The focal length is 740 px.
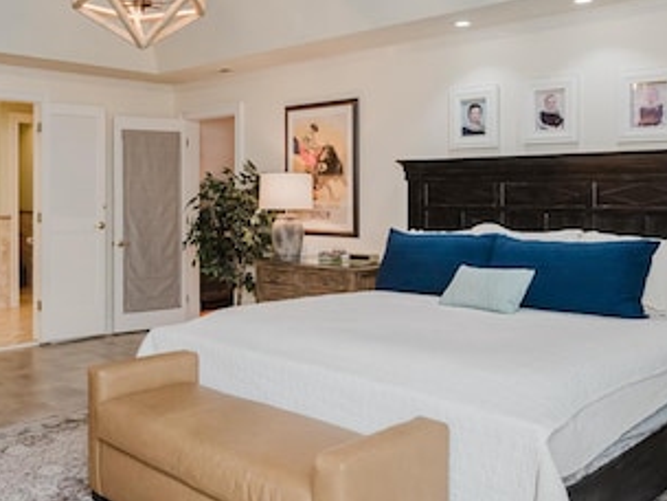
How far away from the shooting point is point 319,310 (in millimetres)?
3683

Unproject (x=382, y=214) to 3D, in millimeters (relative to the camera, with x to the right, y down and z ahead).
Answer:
(351, -276, 5499)

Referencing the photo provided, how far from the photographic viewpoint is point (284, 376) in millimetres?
2904

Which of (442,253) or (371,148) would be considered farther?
(371,148)

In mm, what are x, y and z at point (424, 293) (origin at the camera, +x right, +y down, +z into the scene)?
(497, 229, 4240)

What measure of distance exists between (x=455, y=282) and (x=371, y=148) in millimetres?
1869

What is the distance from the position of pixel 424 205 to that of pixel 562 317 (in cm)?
168

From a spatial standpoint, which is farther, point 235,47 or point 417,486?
point 235,47

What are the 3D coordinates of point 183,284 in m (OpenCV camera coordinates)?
(-1.47, 0.32, 7.17)

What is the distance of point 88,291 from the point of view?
21.4ft

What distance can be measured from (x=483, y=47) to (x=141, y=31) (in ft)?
7.96

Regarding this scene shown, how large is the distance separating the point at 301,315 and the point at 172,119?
3.98 meters

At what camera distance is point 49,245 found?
20.3 ft

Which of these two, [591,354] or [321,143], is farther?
[321,143]

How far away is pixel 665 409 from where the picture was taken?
10.7ft

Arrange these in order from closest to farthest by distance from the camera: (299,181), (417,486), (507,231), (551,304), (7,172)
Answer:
(417,486), (551,304), (507,231), (299,181), (7,172)

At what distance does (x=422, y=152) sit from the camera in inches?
205

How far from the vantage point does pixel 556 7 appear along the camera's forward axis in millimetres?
4282

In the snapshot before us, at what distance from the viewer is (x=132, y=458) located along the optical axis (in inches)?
108

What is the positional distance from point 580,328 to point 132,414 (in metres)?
1.87

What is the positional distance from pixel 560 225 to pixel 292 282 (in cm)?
194

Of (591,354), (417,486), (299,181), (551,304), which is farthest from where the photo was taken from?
(299,181)

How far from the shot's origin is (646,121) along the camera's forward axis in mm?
4187
